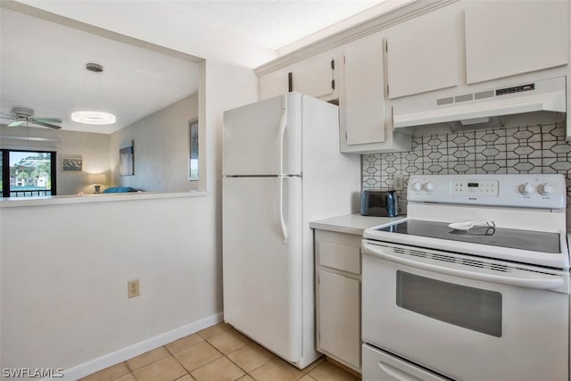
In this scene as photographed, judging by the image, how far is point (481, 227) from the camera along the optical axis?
1.40m

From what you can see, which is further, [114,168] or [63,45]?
[114,168]

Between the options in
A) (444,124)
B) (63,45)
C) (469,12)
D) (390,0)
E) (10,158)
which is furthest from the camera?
(10,158)

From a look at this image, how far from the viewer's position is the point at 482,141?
1664 mm

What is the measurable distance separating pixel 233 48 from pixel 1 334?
232 cm

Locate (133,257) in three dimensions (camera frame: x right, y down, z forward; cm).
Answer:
(-98, 43, 186)

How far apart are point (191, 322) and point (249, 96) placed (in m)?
1.86

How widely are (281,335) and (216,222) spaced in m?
1.00

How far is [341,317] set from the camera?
1.57 meters

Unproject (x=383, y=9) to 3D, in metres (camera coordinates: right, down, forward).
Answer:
(0.70, -1.29, 2.07)

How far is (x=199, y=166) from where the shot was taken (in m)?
2.28

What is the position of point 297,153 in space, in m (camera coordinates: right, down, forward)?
(0.07, -0.20, 1.62)

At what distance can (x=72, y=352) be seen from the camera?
1.62 metres

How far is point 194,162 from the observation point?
3.62m

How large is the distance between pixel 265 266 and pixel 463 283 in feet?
3.45

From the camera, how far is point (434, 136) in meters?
1.85

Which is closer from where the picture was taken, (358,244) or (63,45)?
(358,244)

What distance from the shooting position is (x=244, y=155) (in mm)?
1894

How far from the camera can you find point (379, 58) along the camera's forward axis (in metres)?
1.73

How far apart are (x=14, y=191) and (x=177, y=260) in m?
5.73

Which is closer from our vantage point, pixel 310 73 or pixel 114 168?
pixel 310 73

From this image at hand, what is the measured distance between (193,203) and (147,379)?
43.3 inches

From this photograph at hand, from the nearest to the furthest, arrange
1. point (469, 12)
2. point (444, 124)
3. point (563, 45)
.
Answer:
point (563, 45), point (469, 12), point (444, 124)
